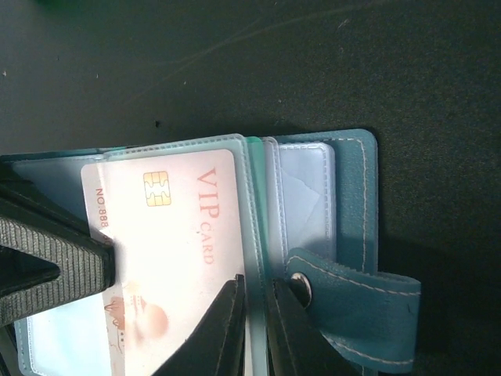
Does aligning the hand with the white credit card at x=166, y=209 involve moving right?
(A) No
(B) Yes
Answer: (A) No
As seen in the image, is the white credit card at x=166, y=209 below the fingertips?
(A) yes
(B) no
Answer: (B) no
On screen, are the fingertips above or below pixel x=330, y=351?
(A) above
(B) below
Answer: (A) above
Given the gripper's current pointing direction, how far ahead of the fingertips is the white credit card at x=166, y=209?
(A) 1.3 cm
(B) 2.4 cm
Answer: (A) 1.3 cm
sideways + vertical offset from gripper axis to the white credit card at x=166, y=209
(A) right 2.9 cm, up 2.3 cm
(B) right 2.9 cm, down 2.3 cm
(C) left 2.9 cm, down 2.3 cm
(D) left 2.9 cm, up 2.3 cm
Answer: (D) left 2.9 cm, up 2.3 cm
